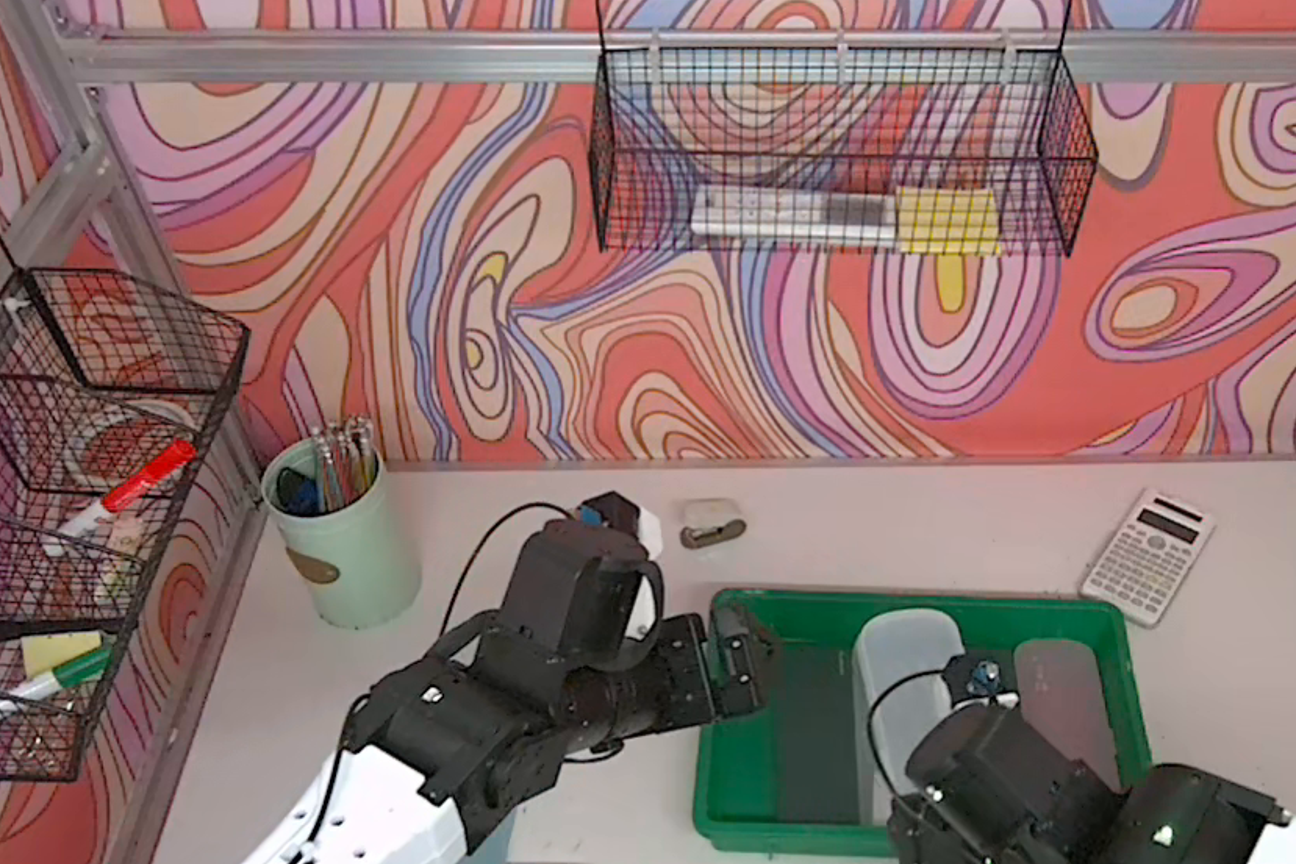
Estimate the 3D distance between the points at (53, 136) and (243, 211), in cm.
15.2
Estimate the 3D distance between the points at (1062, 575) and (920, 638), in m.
0.371
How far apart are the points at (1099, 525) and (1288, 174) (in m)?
0.364
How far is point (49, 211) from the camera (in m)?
0.888
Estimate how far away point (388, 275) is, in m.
1.095
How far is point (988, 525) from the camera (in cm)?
116.8
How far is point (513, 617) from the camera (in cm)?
56.9
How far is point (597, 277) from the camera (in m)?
1.098
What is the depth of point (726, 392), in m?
1.206
